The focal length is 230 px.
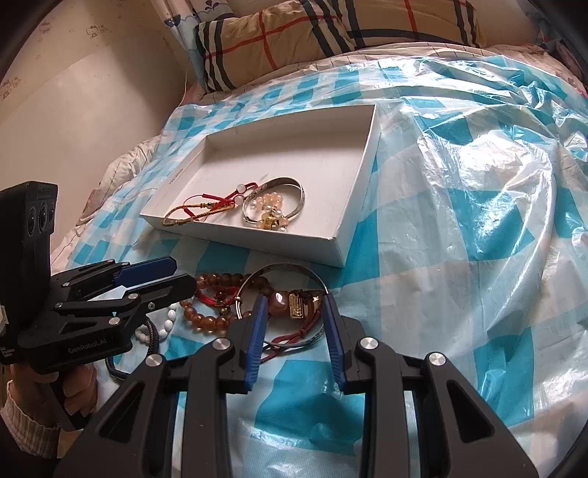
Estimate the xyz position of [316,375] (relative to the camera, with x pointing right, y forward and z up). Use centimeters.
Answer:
(1.2, 10.9, -7.1)

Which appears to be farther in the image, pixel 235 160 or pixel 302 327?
pixel 235 160

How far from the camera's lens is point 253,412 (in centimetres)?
9.7

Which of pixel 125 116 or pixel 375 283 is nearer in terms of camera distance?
pixel 375 283

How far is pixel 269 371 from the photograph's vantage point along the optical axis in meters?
0.120

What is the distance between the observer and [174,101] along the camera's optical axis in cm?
89.9

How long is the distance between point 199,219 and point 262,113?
330 mm

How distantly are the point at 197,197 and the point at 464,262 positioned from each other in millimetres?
311

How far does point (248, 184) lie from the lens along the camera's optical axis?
249 mm

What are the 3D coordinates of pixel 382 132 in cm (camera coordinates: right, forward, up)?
(9.8, 21.8, 12.9)

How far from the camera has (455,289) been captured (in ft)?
0.326

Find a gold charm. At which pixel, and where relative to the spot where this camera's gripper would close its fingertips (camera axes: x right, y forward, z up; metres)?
[296, 305], offset (-0.001, 0.014, -0.001)

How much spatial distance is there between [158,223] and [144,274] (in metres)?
0.121

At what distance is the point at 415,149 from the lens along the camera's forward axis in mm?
157

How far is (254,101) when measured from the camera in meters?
0.569

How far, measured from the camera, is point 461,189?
0.406ft

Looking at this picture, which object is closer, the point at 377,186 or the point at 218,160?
the point at 377,186

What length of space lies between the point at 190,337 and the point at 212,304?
1.36 inches
